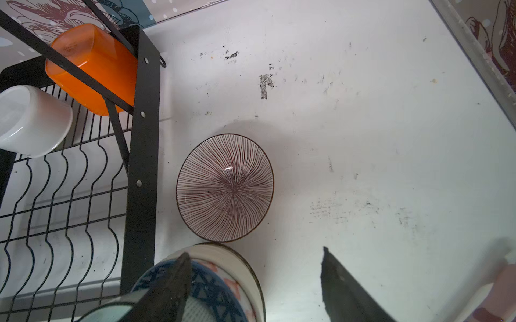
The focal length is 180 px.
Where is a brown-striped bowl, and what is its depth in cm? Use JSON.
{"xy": [224, 188], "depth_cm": 24.8}
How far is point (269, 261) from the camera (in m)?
0.224
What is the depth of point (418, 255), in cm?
20.0
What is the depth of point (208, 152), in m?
0.230
